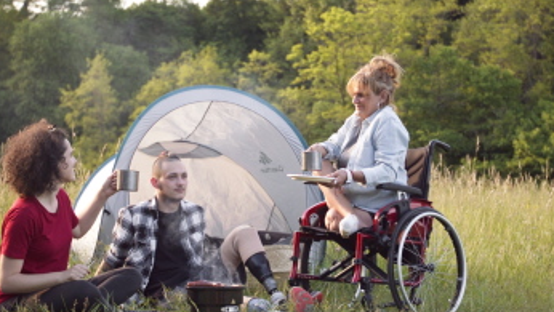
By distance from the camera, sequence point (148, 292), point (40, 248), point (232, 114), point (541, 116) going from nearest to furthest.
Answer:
point (40, 248)
point (148, 292)
point (232, 114)
point (541, 116)

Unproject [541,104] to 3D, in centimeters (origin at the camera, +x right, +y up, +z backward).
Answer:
(792, 153, -2730)

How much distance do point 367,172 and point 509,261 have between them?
2.45 m

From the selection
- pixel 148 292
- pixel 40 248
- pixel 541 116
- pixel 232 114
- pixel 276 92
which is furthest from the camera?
pixel 276 92

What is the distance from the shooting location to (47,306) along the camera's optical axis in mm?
3931

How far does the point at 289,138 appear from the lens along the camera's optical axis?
5.92m

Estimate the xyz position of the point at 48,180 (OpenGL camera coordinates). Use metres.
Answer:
(-1.00, -0.10, -4.01)

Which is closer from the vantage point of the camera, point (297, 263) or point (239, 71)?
point (297, 263)

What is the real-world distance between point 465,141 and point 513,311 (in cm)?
2408

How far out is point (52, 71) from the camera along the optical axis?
1514 inches

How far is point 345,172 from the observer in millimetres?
4397

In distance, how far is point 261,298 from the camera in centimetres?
465

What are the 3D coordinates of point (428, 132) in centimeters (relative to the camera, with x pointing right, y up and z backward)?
(468, 74, -2827)

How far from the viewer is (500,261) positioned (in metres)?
6.40

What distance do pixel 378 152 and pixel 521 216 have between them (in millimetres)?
3448

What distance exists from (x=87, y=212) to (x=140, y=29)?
36.3m

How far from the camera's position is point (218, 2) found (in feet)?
127

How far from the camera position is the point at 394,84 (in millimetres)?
4790

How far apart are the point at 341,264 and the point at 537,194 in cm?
451

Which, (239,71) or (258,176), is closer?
(258,176)

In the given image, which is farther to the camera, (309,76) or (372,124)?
(309,76)

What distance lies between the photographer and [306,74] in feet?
103

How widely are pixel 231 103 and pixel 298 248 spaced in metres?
1.52
